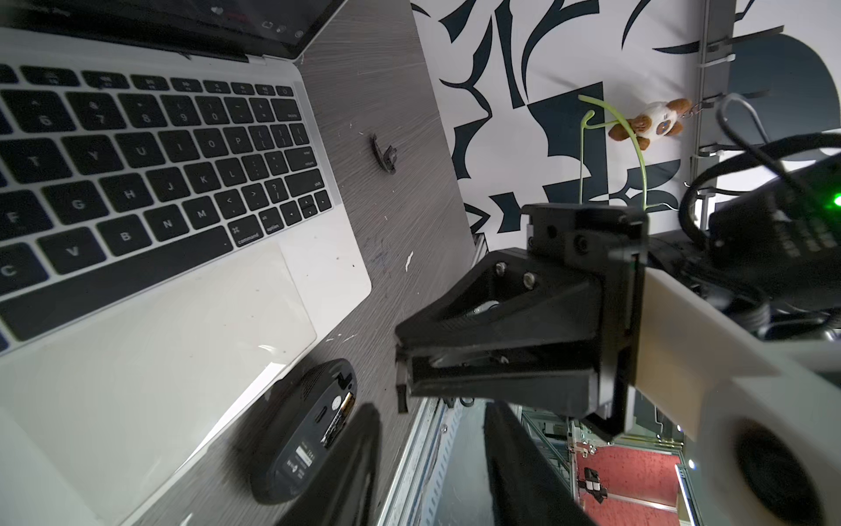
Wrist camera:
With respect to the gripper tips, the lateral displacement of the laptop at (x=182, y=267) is 144 mm to the left.
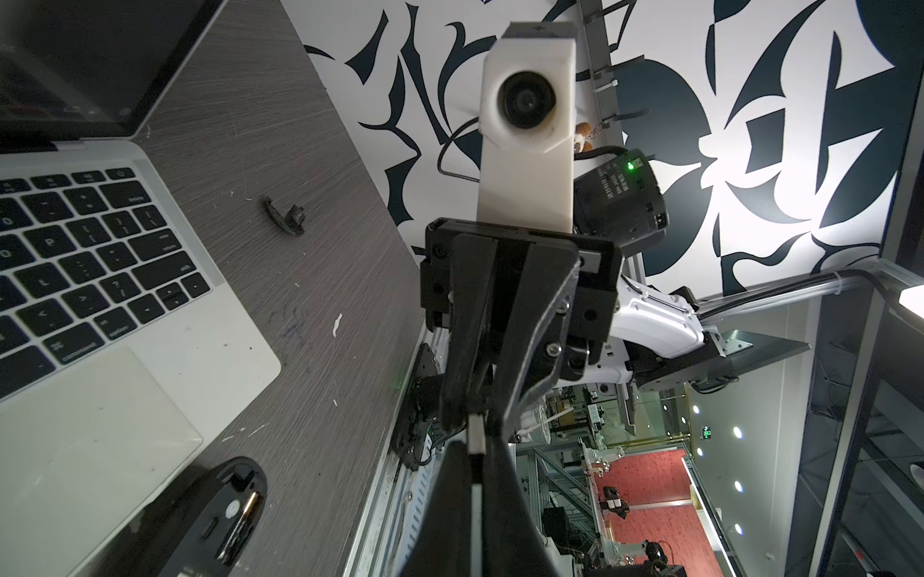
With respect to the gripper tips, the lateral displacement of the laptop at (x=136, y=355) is 232 mm to the left.
